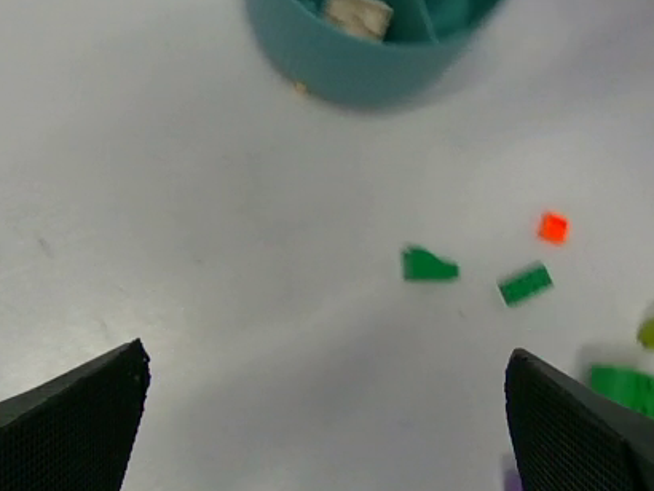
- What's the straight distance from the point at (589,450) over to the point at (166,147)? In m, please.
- The segment joining the point at (589,450) and the point at (166,147) has a length of 0.318 m.
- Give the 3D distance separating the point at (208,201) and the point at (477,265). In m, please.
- The direct distance between the point at (208,201) and the point at (477,265) works out to 0.169 m.
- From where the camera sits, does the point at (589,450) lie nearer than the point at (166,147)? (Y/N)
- Y
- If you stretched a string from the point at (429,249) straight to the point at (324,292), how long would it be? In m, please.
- From the point at (429,249) to the point at (324,292) it is 0.071 m.
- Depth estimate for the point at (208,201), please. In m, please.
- From the viewpoint of this photo, the point at (208,201) is 0.367 m away.
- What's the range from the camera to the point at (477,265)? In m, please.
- The camera is separated from the point at (477,265) by 0.389 m.
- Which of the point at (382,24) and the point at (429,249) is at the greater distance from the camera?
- Of the point at (382,24) and the point at (429,249), the one sitting further away is the point at (429,249).
